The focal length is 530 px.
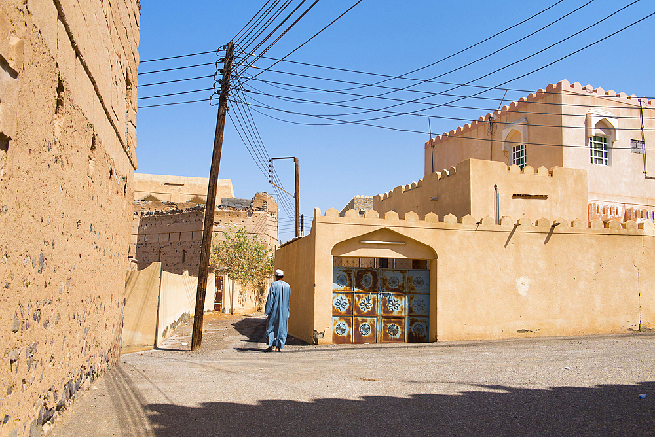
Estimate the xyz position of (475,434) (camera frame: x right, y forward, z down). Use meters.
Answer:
(1.32, 4.75, 1.94)

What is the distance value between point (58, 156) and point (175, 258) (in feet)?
80.0

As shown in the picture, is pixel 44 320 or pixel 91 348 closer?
pixel 44 320

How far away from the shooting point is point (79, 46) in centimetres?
487

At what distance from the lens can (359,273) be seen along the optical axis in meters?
13.0

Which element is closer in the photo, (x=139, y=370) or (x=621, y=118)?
(x=139, y=370)

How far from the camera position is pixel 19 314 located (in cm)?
359

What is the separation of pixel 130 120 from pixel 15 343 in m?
5.39

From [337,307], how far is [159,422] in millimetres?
7890

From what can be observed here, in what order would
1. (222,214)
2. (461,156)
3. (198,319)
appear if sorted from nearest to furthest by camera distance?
1. (198,319)
2. (461,156)
3. (222,214)

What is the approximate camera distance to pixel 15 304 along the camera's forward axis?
11.5ft

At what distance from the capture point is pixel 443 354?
10414 millimetres

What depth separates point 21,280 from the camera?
3.59 metres

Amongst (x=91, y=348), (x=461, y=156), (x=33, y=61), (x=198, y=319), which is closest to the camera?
(x=33, y=61)

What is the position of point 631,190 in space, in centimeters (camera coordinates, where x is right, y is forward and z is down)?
(1106, 1928, -104)

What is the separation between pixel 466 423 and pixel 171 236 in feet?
82.0

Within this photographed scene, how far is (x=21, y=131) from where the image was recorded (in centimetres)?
344

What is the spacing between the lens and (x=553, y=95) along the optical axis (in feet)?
61.6

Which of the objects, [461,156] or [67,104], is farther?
[461,156]

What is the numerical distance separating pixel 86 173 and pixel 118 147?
2032 millimetres

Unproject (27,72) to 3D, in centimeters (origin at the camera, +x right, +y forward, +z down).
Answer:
(-197, 349, -96)

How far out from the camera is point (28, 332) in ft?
12.5

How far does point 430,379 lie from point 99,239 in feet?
15.6
